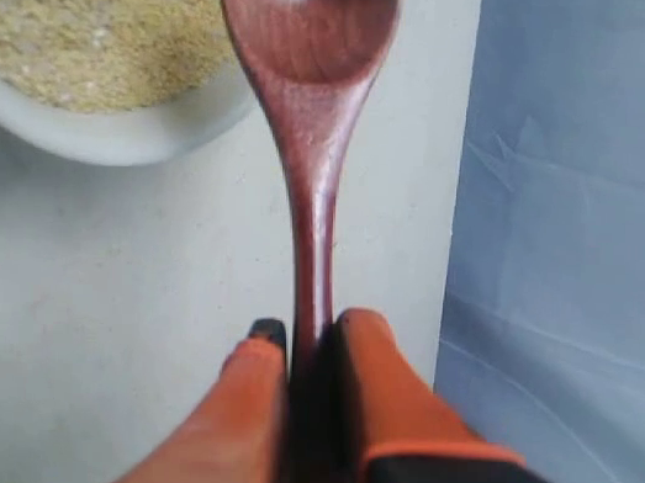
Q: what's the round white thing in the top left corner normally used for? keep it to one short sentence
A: it's a bowl, normally used for holding food.
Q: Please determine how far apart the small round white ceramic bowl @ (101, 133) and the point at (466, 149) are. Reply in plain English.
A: Around 54.5 centimeters, point to point.
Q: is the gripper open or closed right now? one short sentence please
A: the gripper is closed around the handle of a reddish-brown spoon.
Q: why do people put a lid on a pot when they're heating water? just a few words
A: so it boils faster
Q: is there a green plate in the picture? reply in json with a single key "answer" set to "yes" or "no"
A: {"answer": "no"}
